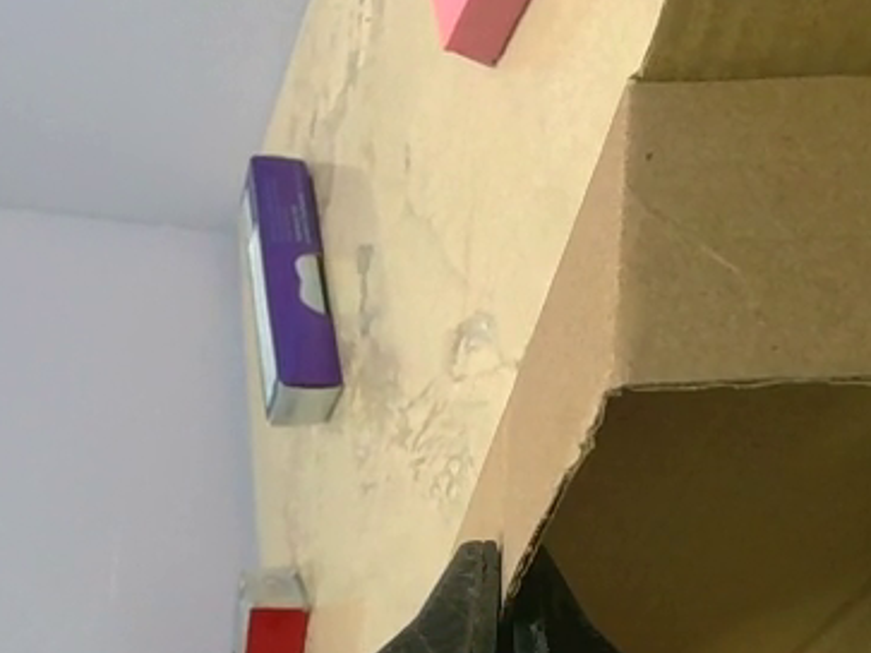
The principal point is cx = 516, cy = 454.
quick one: x, y, z of the small purple packet from the camera in inches? axes x right, y down, z forward.
Answer:
-6.2, -6.0, 24.8
